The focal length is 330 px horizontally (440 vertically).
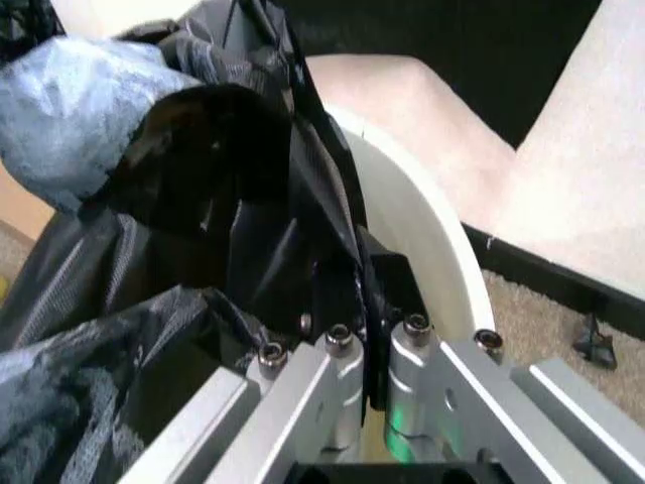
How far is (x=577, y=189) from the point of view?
0.368 metres

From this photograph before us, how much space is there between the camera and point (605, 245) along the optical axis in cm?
39.5

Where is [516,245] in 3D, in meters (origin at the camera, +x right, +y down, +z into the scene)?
(0.278, 0.001, 0.455)

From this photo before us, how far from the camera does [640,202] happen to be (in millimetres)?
348

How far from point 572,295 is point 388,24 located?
384 mm

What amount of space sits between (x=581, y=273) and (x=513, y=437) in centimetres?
49.1

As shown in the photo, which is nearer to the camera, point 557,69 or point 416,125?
point 557,69

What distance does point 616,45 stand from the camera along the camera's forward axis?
11.04 inches

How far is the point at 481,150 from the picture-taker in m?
0.396

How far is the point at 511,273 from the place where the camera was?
480 millimetres

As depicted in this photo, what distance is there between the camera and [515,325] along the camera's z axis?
1.514 feet

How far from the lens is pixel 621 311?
1.433ft

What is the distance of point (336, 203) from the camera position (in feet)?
0.395

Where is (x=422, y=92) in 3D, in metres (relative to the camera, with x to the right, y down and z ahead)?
(0.122, -0.135, 0.383)

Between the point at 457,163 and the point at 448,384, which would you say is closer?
the point at 448,384

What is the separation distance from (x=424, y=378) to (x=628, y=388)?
1.698 feet

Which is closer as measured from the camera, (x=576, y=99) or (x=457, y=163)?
(x=576, y=99)

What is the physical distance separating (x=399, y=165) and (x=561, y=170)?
261mm

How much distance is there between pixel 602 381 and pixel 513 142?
1.018 feet

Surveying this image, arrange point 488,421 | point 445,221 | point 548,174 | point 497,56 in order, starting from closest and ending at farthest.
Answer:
point 488,421
point 445,221
point 497,56
point 548,174

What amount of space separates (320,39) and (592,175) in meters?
0.317

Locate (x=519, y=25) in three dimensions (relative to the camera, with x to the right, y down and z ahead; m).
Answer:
(0.162, -0.133, 0.261)

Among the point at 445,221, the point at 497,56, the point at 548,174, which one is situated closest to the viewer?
the point at 445,221
